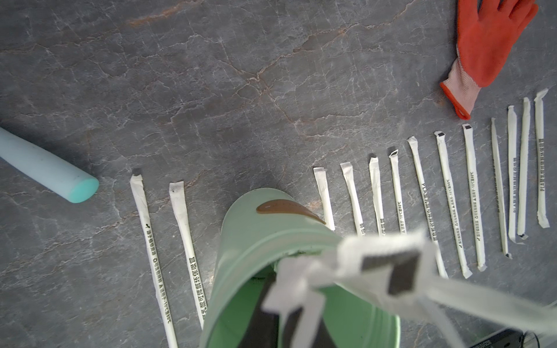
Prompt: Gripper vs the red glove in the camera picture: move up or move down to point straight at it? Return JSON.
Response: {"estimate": "up"}

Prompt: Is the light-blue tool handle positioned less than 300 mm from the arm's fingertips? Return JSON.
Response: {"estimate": true}

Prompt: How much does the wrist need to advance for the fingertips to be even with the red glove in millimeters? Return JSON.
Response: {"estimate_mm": 283}

